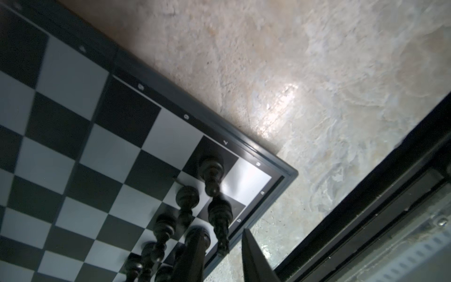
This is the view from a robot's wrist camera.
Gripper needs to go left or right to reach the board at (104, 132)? Left, no doubt.
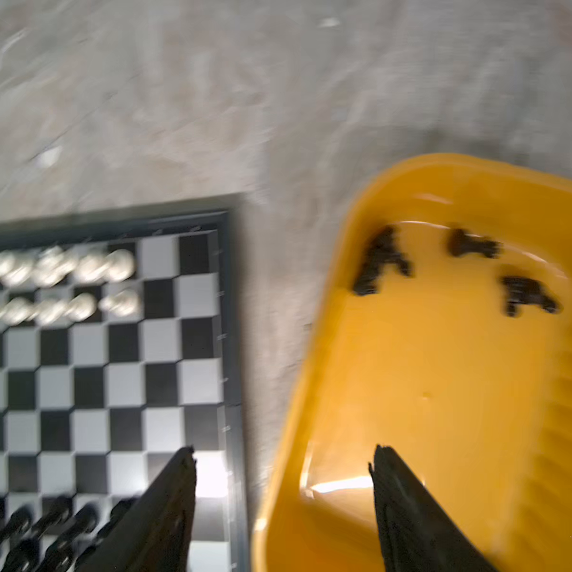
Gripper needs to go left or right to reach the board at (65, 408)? Left, no doubt.
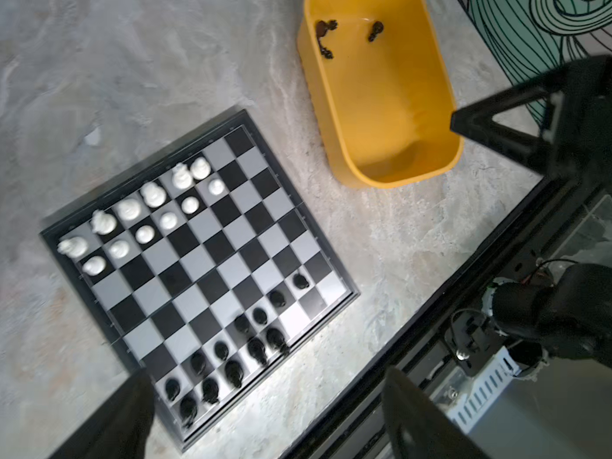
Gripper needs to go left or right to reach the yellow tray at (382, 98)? Right, no doubt.
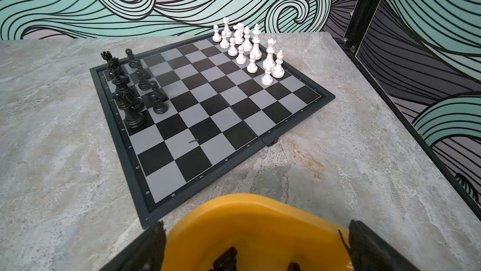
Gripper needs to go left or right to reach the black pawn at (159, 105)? Left, no doubt.
